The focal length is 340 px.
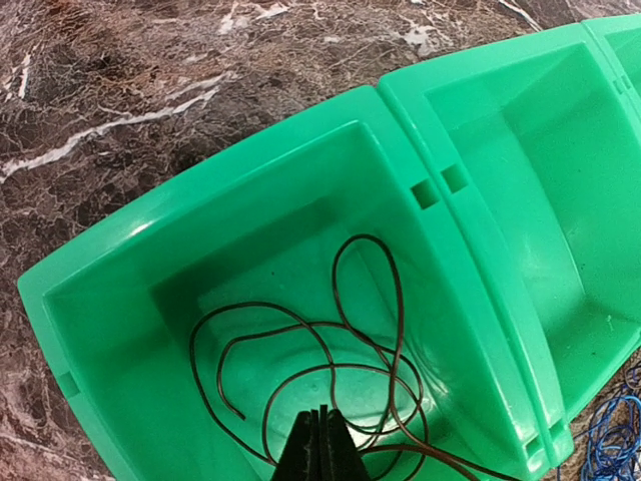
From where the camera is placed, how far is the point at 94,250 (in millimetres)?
77

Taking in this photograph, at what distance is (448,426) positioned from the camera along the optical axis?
0.506 ft

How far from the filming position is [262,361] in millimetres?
153

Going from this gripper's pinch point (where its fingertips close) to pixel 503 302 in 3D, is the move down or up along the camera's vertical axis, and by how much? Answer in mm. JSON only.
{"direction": "up", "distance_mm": 38}

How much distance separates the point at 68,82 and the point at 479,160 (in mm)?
250

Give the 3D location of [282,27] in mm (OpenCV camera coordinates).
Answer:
(-17, -125, 173)

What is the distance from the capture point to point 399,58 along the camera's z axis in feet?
0.58

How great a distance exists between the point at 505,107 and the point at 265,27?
147 mm

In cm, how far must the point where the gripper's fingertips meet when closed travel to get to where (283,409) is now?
6.6

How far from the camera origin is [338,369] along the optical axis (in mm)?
155

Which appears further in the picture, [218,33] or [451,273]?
[218,33]

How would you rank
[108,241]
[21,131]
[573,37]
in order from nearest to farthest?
1. [108,241]
2. [573,37]
3. [21,131]

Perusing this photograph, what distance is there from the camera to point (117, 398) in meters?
0.09

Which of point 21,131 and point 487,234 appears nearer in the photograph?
point 487,234

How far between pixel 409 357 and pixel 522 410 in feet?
0.26

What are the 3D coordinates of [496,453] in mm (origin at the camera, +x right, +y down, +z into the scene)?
(70, 80, 101)

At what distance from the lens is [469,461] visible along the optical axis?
0.426 ft

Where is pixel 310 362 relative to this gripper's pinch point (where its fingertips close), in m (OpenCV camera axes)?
(-0.003, 0.002, 0.062)

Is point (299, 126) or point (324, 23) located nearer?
point (299, 126)

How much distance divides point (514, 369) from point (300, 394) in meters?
0.10

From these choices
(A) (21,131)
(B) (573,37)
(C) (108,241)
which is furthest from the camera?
(A) (21,131)

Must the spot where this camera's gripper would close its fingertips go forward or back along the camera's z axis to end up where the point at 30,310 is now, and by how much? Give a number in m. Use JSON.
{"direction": "back", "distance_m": 0.018}

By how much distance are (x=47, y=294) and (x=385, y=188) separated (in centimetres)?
10.1

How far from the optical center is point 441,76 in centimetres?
8.8

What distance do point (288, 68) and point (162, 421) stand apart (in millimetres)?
176

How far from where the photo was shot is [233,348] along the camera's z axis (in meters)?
0.15

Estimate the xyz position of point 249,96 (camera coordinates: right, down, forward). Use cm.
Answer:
(-3.3, -7.6, 16.8)
